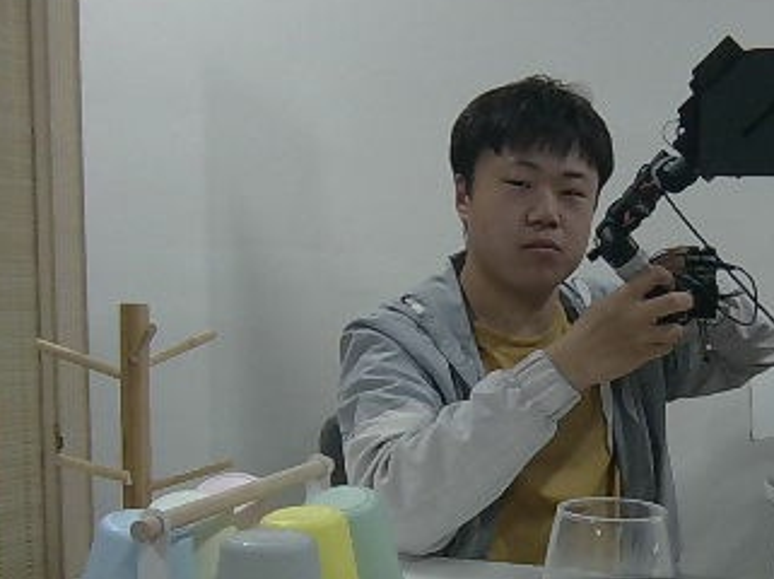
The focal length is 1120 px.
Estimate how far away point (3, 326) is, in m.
1.713
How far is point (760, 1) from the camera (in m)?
2.323
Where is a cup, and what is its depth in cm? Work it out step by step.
Pixel: (608, 536)
Opposite edges: (550, 541), (668, 534)
Size in the image = sqrt((668 - 550)^2 + (541 - 534)^2) = 118 px
True size ≈ 6.4 cm
Distance = focal length * true size / size in the image = 1120 * 6.4 / 118 = 60.7 cm
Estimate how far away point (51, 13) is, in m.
1.790
